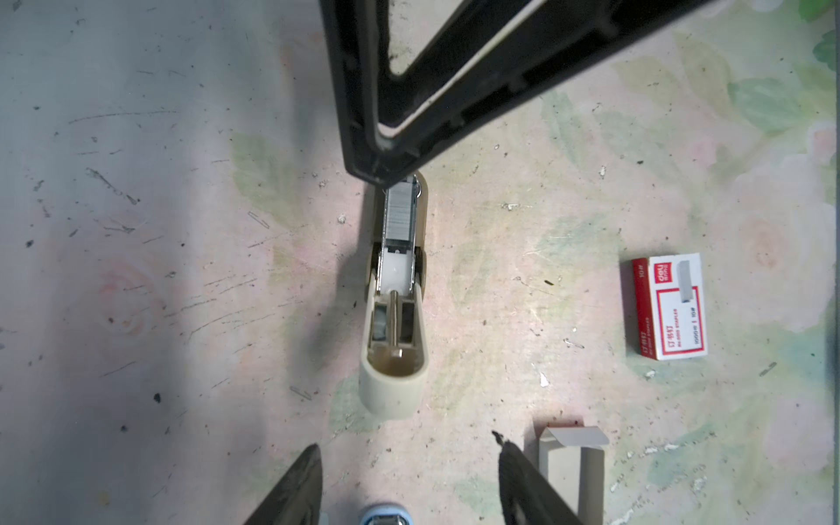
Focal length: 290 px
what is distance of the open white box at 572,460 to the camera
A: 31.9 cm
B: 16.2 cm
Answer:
B
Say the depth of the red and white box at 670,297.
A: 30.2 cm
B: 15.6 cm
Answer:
B
